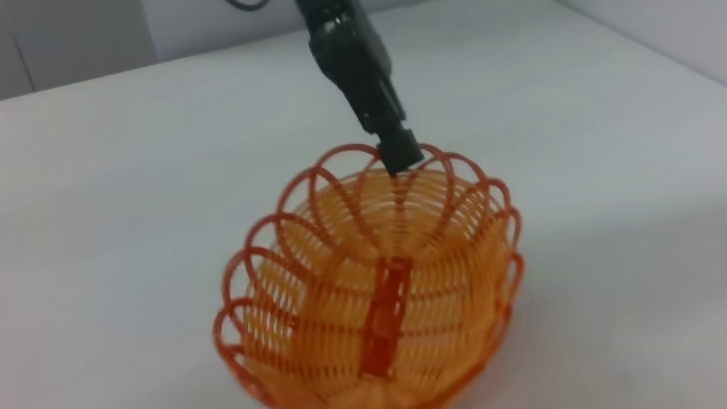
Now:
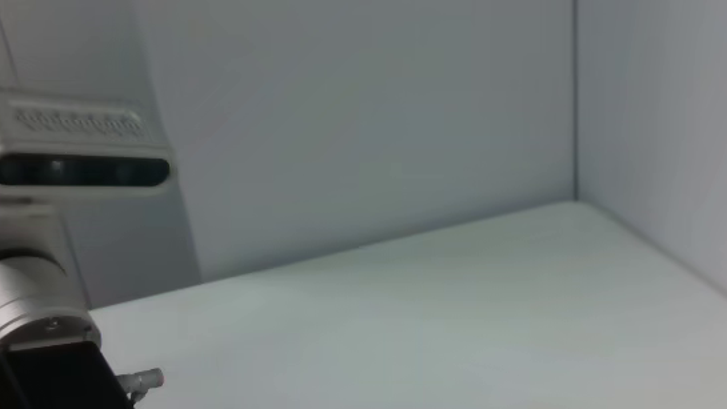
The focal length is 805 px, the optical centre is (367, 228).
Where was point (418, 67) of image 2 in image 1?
out of view
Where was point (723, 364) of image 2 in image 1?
[628, 86]
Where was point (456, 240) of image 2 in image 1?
[398, 18]
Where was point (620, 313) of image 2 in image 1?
[543, 59]
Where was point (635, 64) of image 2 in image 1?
out of view
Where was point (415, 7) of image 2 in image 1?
out of view
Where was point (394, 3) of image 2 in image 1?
out of view
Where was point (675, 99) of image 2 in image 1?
out of view
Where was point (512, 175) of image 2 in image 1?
out of view
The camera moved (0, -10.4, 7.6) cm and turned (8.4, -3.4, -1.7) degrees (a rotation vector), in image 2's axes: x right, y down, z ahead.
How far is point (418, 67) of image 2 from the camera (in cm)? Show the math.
Same point in image 1: out of view, so can't triangulate
Depth ~ 76.6 cm
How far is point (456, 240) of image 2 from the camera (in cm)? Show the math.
Same point in image 1: (398, 18)
Lens distortion: small
Without the rotation = (398, 18) rotated by (-8.4, 3.4, 1.7) degrees = (449, 141)
Parallax in y = 141 - 240 = -99 px
Pixels from centre = 141 - 228 = -87 px
Depth = (focal length * move down - pixels from centre * move ahead) / parallax = (805 * (-10.4) - (-87) * 7.6) / (-99) = (-8372 - (-661.2)) / (-99) = -7710.8 / (-99) = 77.9 cm
